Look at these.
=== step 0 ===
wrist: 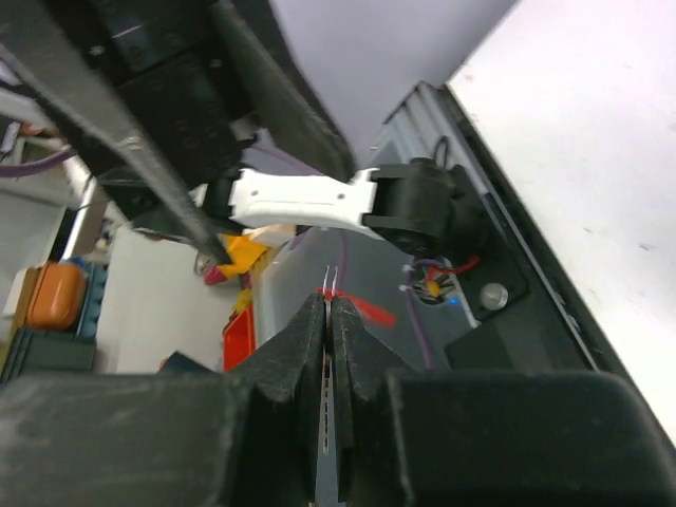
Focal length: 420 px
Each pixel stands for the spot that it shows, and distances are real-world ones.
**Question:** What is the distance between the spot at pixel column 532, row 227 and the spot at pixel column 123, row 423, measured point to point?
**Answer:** about 462 millimetres

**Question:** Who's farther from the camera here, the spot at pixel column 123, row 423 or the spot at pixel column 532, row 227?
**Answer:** the spot at pixel column 532, row 227

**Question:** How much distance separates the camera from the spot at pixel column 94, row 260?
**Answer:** about 2524 millimetres

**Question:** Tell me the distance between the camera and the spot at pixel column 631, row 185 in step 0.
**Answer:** about 363 millimetres

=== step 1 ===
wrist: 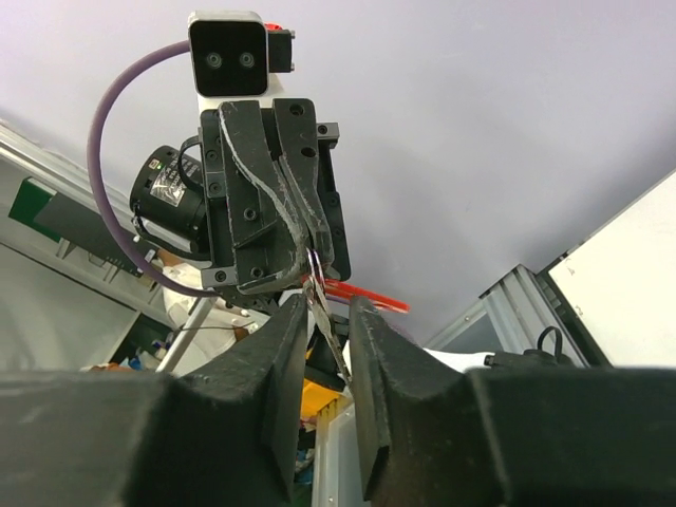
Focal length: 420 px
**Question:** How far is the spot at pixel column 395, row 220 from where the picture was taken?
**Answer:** about 643 millimetres

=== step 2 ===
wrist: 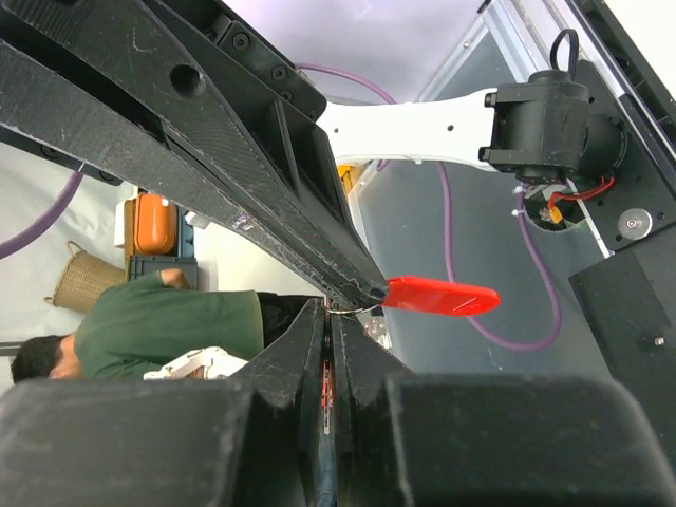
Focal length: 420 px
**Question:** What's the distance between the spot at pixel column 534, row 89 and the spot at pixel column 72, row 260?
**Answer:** about 2228 millimetres

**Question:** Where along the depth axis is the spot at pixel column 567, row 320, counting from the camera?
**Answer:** about 443 millimetres

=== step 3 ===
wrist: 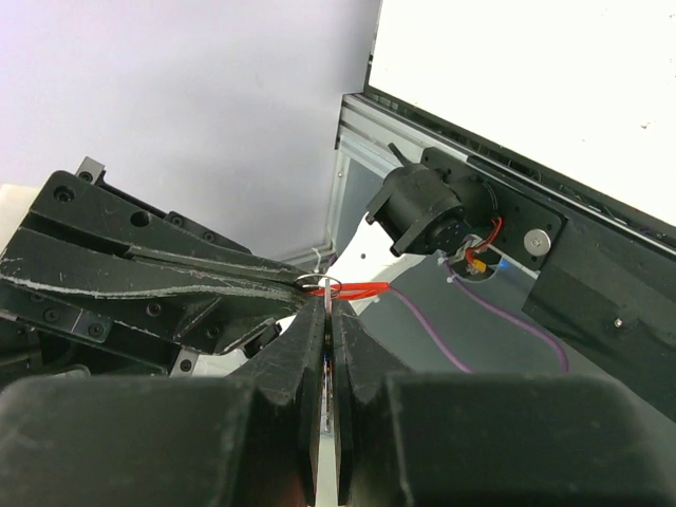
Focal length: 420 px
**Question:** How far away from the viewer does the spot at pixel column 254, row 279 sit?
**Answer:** about 159 millimetres

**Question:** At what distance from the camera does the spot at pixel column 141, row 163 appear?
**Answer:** about 528 millimetres

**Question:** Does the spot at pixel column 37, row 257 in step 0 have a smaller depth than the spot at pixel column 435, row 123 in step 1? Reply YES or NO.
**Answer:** NO

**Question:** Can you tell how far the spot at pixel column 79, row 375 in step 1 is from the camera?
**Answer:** about 34 millimetres

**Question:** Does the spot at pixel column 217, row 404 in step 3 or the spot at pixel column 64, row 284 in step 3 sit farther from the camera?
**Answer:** the spot at pixel column 64, row 284 in step 3

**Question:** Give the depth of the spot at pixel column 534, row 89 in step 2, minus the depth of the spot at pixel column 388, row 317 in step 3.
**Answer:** -370 millimetres

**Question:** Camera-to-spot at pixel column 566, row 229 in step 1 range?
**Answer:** about 648 millimetres

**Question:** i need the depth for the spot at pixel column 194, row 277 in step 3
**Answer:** about 163 millimetres

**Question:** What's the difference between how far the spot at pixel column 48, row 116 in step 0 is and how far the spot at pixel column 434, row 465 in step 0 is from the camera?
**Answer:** about 122 millimetres

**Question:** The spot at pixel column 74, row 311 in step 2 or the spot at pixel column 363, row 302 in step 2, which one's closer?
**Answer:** the spot at pixel column 363, row 302 in step 2

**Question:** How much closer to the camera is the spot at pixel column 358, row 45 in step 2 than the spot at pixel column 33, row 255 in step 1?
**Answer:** 1994 millimetres

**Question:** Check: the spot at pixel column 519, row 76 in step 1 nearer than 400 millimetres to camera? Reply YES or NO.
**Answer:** NO

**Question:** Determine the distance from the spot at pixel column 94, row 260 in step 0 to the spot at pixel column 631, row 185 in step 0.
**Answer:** about 2775 millimetres

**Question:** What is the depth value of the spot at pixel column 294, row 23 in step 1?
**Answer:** about 491 millimetres

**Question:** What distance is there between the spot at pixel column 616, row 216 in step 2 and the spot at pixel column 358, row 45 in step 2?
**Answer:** about 405 millimetres

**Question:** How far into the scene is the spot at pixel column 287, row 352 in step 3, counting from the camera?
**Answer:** about 91 millimetres

